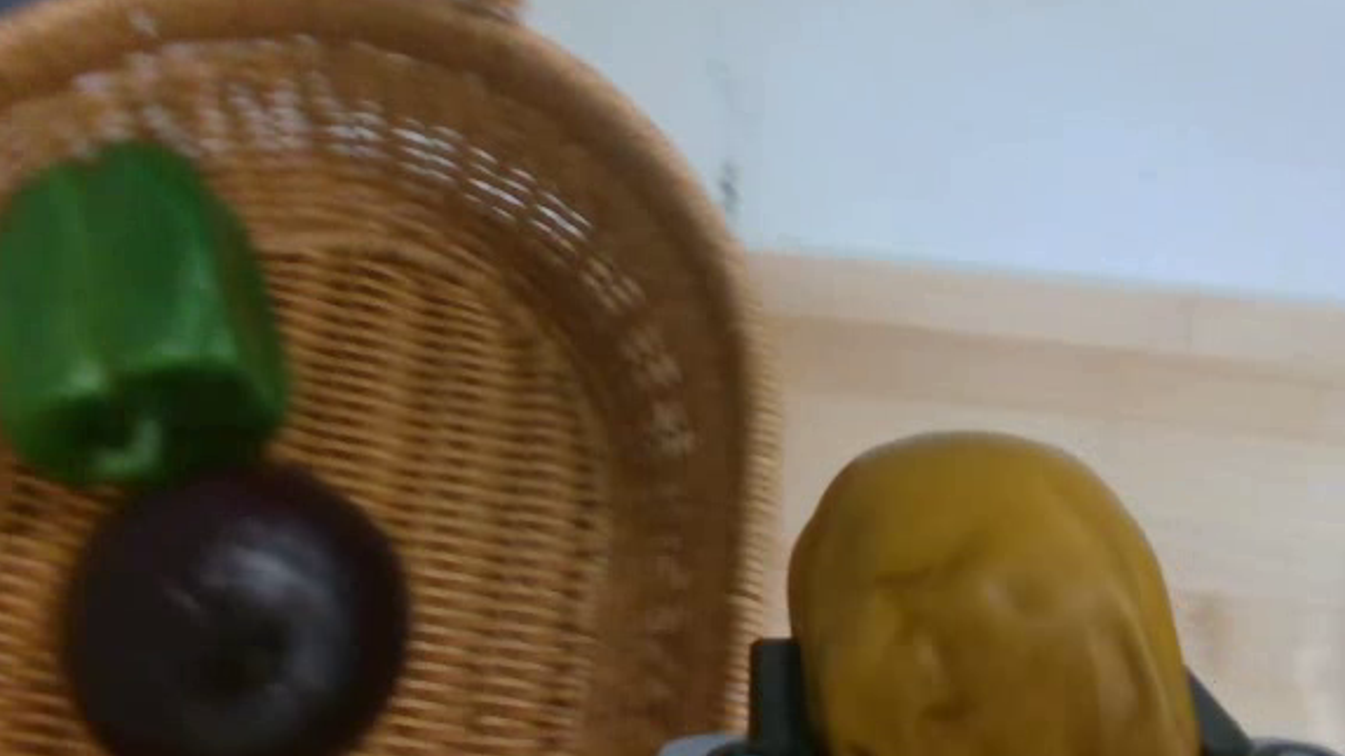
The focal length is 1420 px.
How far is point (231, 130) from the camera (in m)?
0.410
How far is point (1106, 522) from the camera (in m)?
0.155
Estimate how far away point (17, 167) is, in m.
0.390
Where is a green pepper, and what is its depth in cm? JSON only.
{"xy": [127, 315], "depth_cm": 35.0}
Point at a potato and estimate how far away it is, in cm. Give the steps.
Location: (996, 670)
Endpoints: (820, 732), (1180, 657)
Size in the image = √((1180 − 820)² + (732 − 657)²) = 368 px
Actual size ≈ 3.8 cm
Depth = focal length × actual size / size in the image = 1420 × 3.8 / 368 = 14.7 cm
